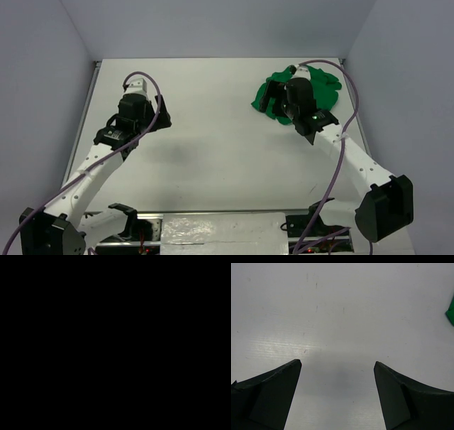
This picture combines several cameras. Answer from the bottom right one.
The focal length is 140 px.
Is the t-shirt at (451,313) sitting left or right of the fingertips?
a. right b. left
a. right
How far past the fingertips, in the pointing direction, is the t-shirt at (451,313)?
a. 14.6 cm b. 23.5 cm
b. 23.5 cm
